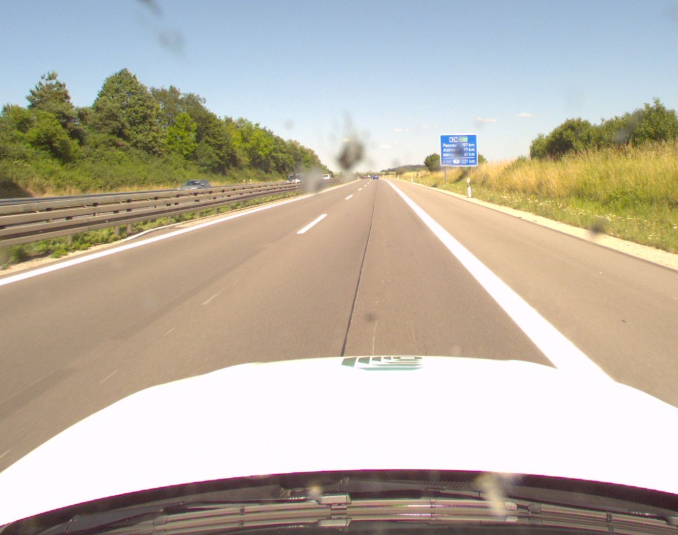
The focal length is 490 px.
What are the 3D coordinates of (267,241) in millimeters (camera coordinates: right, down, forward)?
(-1600, -629, 11629)

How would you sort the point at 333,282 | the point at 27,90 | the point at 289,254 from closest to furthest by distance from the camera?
the point at 333,282 → the point at 289,254 → the point at 27,90

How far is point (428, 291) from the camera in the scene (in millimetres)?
6328

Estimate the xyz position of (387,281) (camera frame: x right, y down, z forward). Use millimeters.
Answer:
(694, 172, 6966)

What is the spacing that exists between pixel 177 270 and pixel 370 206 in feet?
45.6

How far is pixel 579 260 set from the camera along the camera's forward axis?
308 inches

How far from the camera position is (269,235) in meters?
12.8

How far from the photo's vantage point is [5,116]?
128ft

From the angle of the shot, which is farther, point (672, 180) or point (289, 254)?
point (672, 180)

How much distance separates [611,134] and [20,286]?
22.7 meters

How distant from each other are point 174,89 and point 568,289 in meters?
77.0

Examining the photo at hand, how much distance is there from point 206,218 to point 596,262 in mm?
14671

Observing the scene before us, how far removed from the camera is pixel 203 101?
249 ft

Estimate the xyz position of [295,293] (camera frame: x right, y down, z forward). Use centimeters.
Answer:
(-52, 30, 651)

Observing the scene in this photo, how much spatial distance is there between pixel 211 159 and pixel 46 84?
3112 cm

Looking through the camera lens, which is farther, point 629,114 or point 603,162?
point 629,114

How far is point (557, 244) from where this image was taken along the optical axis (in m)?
9.57

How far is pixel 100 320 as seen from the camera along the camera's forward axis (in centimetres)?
573

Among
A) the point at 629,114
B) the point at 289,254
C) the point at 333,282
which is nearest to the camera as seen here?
the point at 333,282

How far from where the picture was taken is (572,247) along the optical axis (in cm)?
921

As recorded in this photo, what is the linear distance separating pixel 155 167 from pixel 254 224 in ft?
156

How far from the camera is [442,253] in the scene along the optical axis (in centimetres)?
906

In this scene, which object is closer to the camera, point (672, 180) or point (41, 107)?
point (672, 180)
